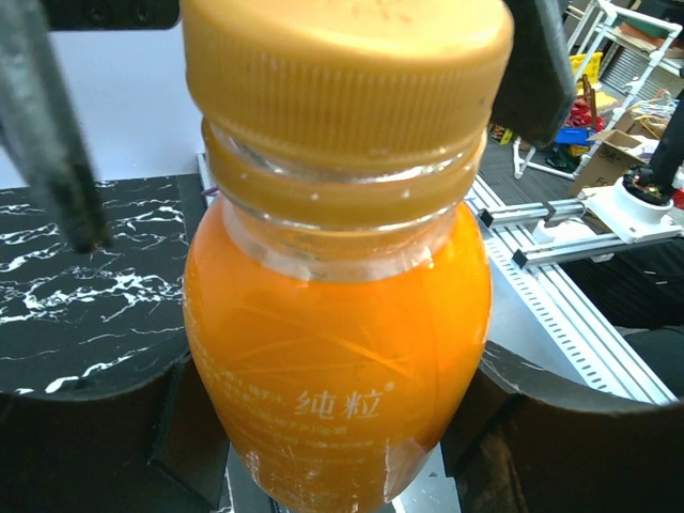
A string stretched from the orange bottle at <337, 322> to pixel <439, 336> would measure 19 mm.
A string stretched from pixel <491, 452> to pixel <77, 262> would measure 673 mm.
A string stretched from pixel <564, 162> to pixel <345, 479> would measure 2961 mm.
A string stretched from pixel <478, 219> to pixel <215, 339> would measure 809 mm.
